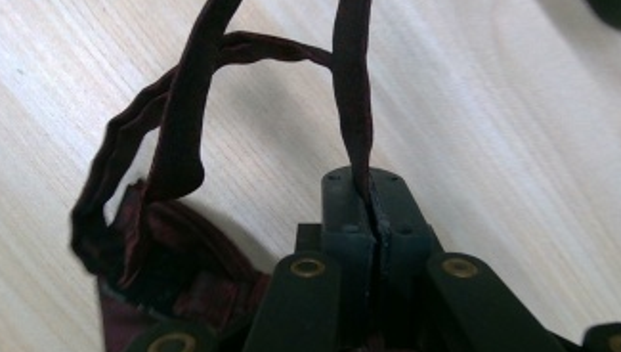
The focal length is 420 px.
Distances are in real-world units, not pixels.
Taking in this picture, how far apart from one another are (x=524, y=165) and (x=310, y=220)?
0.08 meters

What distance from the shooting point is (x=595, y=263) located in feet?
0.47

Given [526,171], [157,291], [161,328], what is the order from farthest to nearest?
[526,171], [157,291], [161,328]

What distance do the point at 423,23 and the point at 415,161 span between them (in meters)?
0.05

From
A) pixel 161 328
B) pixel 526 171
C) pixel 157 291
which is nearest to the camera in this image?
pixel 161 328

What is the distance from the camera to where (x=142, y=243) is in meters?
0.12

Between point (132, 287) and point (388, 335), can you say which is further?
point (132, 287)

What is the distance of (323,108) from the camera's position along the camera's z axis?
138 millimetres

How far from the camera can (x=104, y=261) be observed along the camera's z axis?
13.1cm

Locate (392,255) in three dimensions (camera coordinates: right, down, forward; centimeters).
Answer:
(1.5, 1.5, 7.7)

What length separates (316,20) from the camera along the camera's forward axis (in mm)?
136

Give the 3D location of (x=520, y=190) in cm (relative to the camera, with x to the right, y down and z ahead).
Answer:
(7.3, 0.5, 14.1)

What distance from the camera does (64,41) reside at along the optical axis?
135 millimetres

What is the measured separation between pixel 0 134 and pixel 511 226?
173 mm

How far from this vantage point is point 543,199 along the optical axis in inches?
5.57

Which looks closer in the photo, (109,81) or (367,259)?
(367,259)

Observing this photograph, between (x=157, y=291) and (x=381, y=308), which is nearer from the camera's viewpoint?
(x=381, y=308)

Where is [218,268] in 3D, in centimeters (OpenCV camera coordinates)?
(-2.7, 2.7, 12.4)

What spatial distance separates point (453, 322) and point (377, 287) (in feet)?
0.07

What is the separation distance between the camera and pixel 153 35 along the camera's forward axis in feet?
0.45

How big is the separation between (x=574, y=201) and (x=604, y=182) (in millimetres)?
13

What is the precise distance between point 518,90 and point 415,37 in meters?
0.04

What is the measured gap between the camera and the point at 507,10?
13.6 centimetres
